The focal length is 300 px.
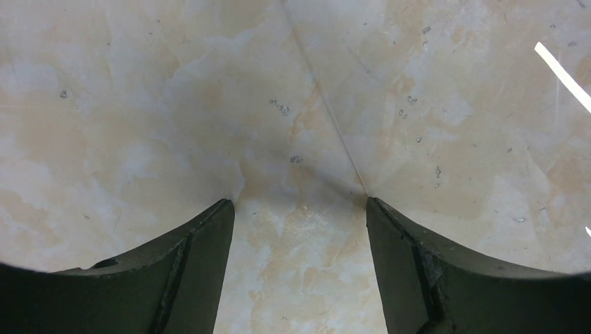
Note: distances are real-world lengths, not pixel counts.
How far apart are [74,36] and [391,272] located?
16.0cm

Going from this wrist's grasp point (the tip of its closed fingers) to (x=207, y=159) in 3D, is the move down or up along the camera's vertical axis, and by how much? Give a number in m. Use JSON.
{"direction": "up", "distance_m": 0.023}

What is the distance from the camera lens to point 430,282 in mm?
79

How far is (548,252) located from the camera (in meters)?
0.16

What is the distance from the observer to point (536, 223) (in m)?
0.15

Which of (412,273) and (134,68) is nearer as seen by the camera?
(412,273)

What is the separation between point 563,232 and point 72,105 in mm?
251

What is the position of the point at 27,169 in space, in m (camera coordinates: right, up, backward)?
(-0.136, -0.001, -0.149)

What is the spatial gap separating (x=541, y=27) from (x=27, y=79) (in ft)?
0.72

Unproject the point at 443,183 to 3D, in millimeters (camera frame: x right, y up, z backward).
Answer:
(70, -8, -147)

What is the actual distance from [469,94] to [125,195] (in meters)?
0.17

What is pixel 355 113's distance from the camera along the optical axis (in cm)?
13.5

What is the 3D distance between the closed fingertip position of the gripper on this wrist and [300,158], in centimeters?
2.4

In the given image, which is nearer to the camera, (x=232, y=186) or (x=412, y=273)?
(x=412, y=273)

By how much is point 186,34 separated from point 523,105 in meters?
0.15

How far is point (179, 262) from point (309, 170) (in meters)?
0.08

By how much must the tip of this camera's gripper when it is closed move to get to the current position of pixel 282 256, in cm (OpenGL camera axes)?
(-1.0, -3.0, -1.6)

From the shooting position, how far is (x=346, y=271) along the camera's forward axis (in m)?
0.17

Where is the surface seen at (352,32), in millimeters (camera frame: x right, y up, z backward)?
(22, 55, -123)

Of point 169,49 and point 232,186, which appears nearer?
point 169,49

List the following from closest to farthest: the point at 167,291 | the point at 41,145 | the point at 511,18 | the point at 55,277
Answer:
the point at 55,277, the point at 167,291, the point at 511,18, the point at 41,145

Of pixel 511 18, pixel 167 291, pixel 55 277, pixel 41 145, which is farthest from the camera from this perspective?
pixel 41 145

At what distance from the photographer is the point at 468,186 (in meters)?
0.15

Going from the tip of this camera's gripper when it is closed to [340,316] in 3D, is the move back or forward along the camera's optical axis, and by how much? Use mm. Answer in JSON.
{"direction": "forward", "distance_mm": 31}

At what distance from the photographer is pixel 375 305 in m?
0.18

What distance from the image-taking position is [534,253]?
161 mm

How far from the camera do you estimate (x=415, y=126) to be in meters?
0.14
